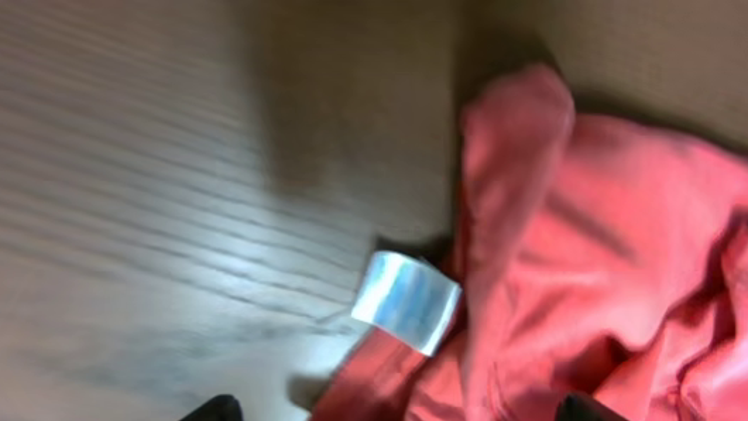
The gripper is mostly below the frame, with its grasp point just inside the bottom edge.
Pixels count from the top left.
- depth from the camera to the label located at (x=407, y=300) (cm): 17.7
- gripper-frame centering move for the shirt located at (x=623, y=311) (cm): right by 8.4, down by 2.2
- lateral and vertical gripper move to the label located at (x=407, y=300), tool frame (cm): right by 0.3, down by 2.1
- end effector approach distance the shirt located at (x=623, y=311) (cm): 7.3
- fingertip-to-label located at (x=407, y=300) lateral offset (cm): right by 0.3
